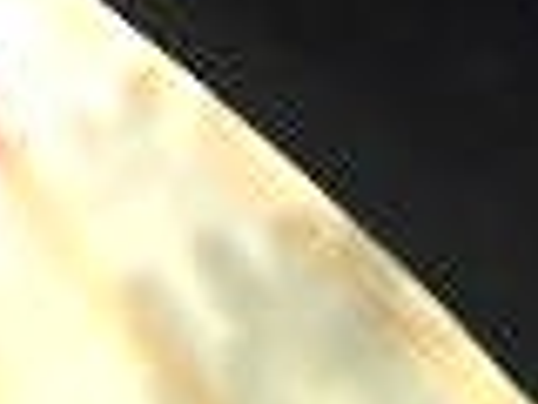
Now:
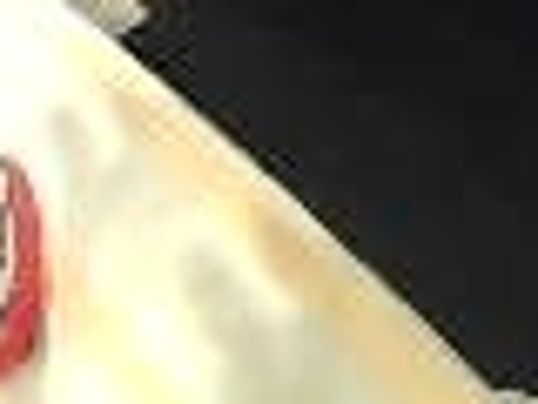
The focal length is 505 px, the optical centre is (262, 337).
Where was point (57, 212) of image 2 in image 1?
[4, 109]
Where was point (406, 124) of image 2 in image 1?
[351, 109]
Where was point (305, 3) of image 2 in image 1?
out of view
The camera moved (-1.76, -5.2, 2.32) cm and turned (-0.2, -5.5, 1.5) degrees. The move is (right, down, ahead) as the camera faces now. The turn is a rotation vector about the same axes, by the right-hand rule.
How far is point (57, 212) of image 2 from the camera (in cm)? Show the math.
Same point in image 1: (4, 109)
Lens distortion: too large to triangulate
Estimated depth ≈ 19.6 cm
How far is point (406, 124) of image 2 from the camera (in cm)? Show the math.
Same point in image 1: (351, 109)
Lens distortion: too large to triangulate
Estimated depth ≈ 82.5 cm
